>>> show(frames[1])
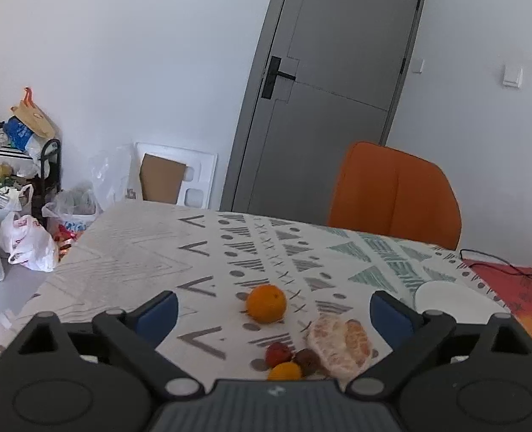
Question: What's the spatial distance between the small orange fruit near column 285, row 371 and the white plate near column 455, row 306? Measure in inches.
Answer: 11.9 inches.

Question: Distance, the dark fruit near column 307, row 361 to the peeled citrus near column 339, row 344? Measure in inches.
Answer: 1.8 inches.

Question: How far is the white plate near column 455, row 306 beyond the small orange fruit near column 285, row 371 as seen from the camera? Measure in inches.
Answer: 5.8 inches.

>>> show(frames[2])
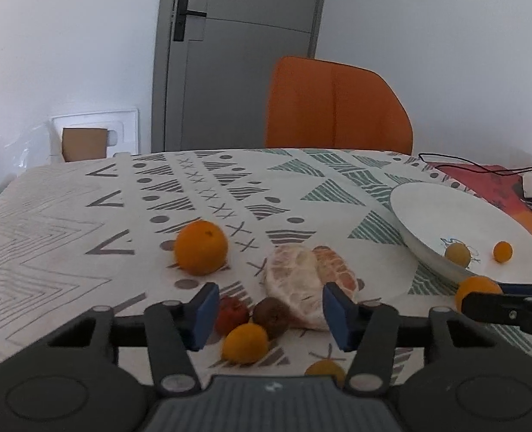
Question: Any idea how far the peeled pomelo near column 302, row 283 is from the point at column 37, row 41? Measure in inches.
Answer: 64.4 inches.

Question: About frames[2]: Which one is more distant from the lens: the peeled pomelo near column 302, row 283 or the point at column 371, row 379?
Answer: The peeled pomelo near column 302, row 283.

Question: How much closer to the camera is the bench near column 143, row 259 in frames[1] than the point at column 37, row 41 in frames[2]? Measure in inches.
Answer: 27.1 inches.

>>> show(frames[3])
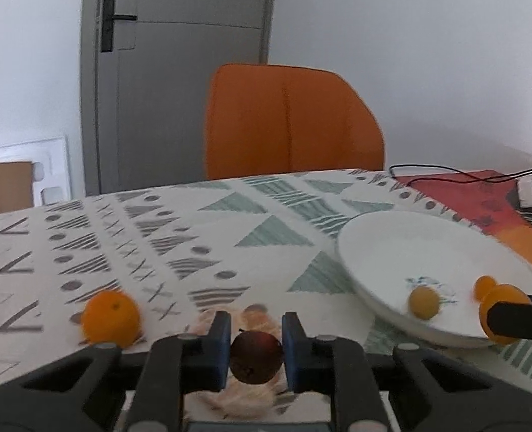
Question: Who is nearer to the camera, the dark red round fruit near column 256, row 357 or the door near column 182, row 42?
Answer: The dark red round fruit.

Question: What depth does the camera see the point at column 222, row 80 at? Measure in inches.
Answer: 28.7 inches.

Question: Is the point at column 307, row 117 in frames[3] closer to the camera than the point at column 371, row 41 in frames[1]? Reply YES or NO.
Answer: YES.

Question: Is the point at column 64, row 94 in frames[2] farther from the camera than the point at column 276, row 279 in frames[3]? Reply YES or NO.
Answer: YES.

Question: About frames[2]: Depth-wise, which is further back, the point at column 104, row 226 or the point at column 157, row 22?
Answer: The point at column 157, row 22.

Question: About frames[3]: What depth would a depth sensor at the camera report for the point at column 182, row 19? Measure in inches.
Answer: 57.5 inches.

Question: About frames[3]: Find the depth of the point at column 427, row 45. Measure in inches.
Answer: 38.6 inches.

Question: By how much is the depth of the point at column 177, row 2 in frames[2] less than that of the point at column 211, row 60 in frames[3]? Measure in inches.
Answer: 14.6 inches.

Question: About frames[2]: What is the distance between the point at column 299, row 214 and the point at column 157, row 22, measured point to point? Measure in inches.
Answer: 56.1 inches.

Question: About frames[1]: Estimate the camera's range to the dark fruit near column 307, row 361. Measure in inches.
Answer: 10.2 inches.

